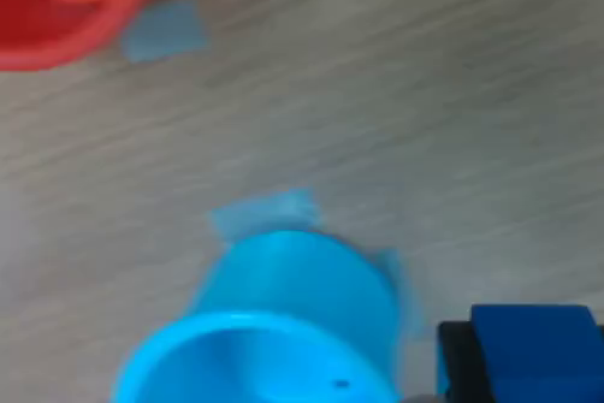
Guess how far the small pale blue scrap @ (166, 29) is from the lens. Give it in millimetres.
Roughly 278 mm from the viewpoint.

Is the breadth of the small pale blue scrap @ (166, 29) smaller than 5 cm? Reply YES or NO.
YES

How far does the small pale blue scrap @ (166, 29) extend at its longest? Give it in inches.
I'd put the small pale blue scrap @ (166, 29) at 1.3 in.

